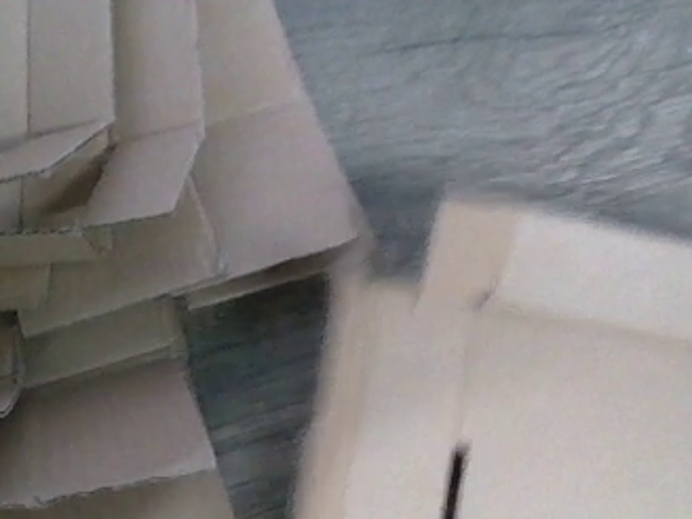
Is pixel (667, 292) more remote from the camera than pixel (15, 178)? Return a boolean. -> True
does pixel (410, 146) sit closer to the lens than pixel (13, 152) does
Return a boolean. -> False
How far is the box near (667, 477) from me, looking through this camera (millimeters)? Roughly is fine. Number only. -> 247
How far is pixel (454, 378) from me, looking through this camera (millimeters)? Roughly is fine. Number only. -> 247
